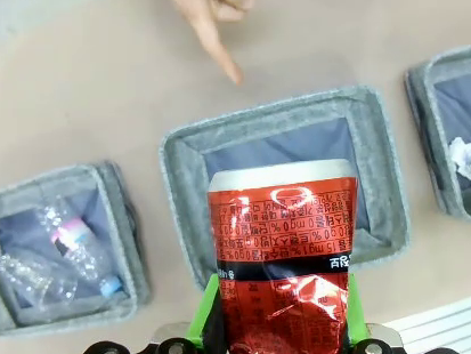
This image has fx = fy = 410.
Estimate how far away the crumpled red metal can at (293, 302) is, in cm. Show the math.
True span ≈ 3.8 cm
Edges: (224, 310), (348, 297)
Span in the image = √((348 - 224)² + (310 - 297)²) = 125 px
Distance from the camera = focal length × true span / span in the image = 410 × 3.8 / 125 = 12.5 cm
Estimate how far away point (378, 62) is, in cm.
55.8
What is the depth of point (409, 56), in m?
0.554
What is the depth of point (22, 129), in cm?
59.3
